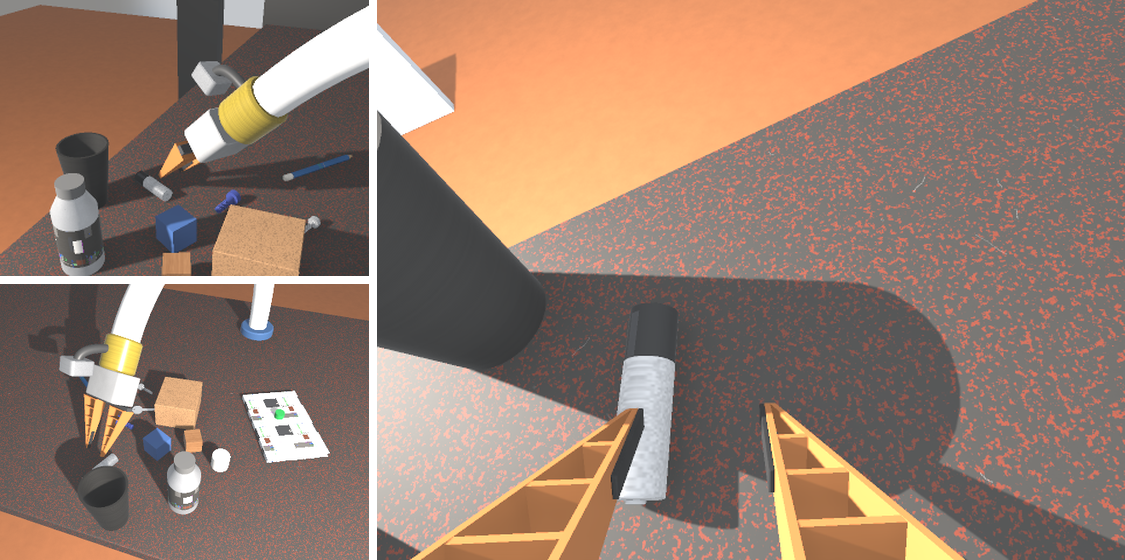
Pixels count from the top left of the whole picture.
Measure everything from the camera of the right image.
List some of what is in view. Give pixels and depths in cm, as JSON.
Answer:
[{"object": "battery", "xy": [650, 395], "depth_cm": 14.8}, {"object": "cup", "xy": [444, 269], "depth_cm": 14.0}]

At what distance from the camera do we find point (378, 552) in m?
0.16

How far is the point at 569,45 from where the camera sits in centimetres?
204.7

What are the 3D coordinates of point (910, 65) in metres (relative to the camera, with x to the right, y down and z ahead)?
(0.079, -0.107, 0.222)

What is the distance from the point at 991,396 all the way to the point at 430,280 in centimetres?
17.9

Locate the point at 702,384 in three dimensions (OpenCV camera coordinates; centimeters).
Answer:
(-1.8, 3.9, 16.4)

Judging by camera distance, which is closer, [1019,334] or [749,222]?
[1019,334]

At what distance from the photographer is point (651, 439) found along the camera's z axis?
0.14m

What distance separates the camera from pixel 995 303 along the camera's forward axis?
0.16m

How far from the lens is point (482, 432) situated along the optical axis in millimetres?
172

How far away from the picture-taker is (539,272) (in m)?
0.20

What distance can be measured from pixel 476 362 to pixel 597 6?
2.49 m

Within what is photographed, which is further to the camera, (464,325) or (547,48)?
(547,48)

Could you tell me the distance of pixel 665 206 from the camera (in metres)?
0.21

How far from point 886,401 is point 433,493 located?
167 millimetres

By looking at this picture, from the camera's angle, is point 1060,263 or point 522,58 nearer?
point 1060,263

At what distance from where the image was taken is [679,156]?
1565mm

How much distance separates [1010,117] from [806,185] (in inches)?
3.68
